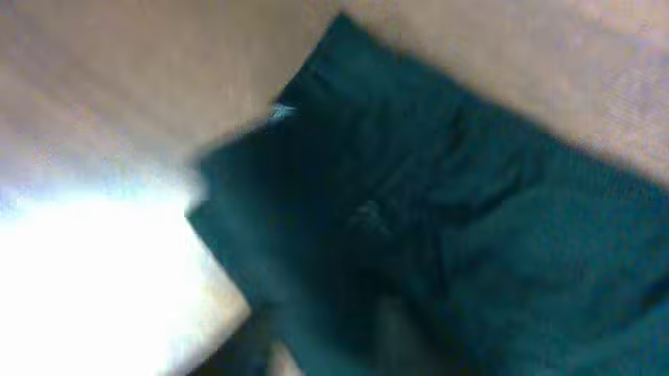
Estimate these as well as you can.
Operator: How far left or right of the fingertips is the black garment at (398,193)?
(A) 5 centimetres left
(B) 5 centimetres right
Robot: B
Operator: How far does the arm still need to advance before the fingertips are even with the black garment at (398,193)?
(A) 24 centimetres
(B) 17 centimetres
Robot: B
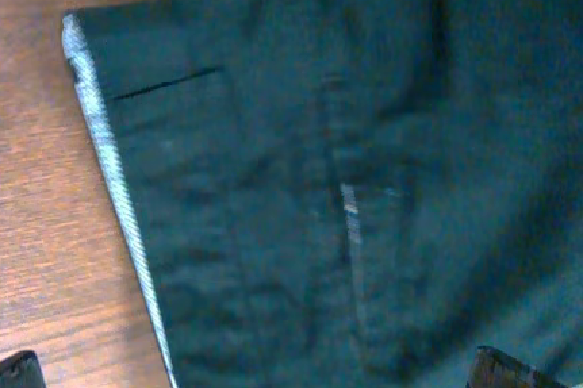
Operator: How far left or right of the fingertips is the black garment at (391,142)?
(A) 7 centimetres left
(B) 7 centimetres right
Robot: B
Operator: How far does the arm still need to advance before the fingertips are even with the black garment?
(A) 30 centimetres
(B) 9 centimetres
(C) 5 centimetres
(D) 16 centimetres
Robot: D
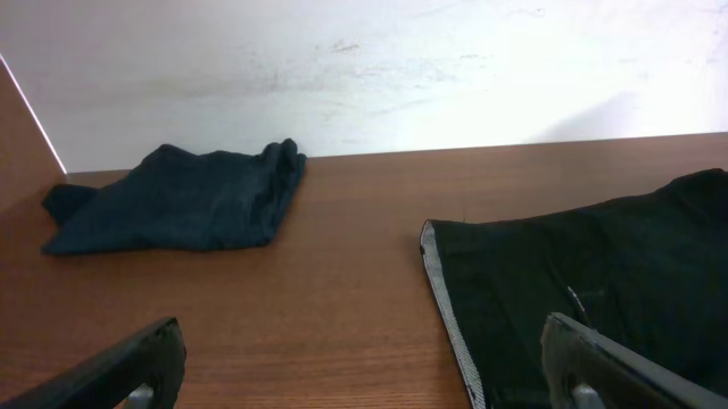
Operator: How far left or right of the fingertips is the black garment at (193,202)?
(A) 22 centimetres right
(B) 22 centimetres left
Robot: B
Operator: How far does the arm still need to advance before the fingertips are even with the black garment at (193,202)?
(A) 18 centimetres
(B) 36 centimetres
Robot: B
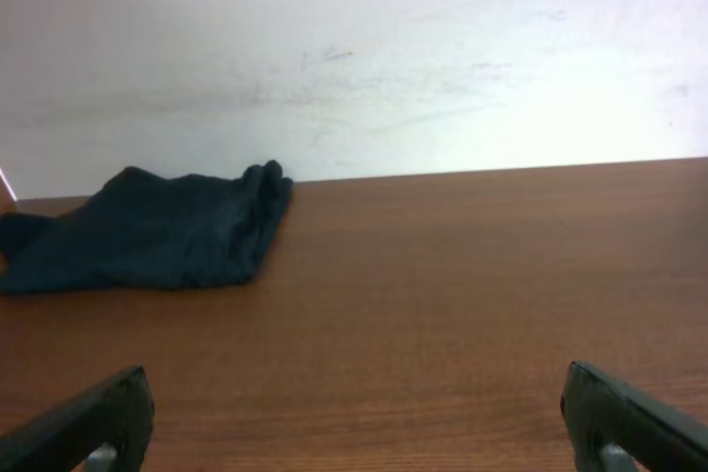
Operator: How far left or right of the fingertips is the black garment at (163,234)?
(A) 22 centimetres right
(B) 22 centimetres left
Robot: B
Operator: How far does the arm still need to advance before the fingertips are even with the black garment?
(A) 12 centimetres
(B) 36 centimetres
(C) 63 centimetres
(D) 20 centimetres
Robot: B
